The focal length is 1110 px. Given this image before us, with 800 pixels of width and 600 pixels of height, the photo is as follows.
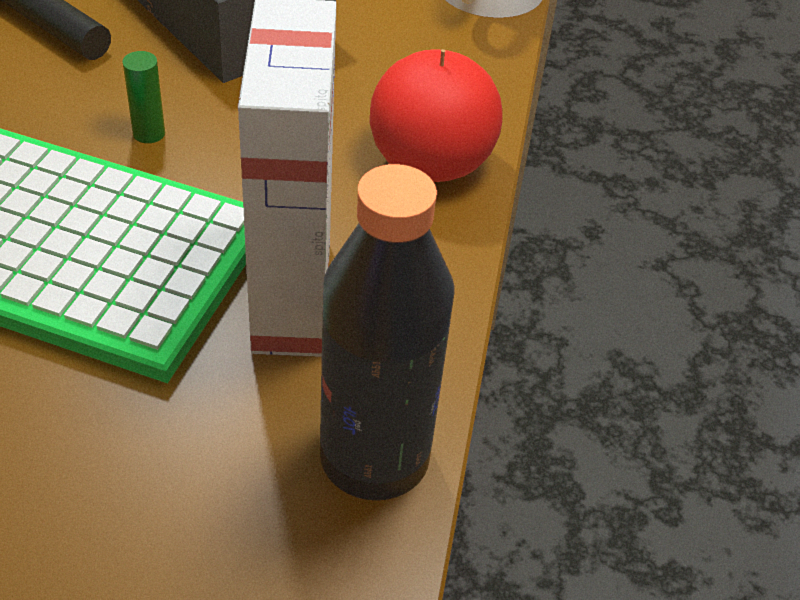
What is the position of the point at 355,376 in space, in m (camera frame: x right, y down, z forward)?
(-0.019, 0.032, 0.469)

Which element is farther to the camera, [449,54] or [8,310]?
[449,54]

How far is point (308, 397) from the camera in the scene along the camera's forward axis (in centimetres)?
57.4

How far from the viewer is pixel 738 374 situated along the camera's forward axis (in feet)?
5.518

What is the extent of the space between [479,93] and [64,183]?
247 millimetres

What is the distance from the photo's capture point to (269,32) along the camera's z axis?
50.8cm

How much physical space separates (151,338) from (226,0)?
248 millimetres

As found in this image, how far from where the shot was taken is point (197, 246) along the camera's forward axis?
61.9 centimetres

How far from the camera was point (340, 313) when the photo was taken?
17.70 inches

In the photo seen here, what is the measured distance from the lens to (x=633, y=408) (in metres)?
1.625

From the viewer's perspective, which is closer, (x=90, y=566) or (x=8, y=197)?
(x=90, y=566)

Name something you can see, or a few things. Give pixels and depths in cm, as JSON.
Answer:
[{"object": "box", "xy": [287, 171], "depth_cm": 49.7}]

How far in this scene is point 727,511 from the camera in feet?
4.970

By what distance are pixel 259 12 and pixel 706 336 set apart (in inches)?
52.79

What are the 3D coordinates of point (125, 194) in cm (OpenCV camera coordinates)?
(-15.9, -6.1, 64.5)

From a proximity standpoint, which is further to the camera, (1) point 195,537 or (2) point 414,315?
(1) point 195,537

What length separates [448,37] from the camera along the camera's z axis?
31.55 inches

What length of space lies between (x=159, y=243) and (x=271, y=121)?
0.168 m
